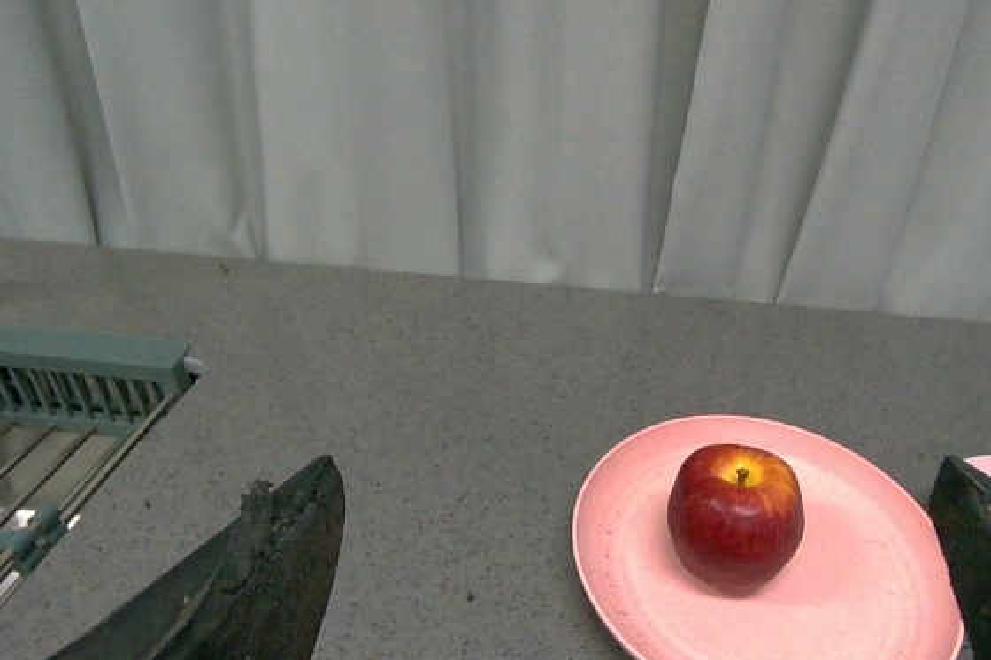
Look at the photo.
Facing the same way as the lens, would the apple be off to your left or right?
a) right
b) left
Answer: a
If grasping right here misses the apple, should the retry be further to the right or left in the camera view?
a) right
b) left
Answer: a
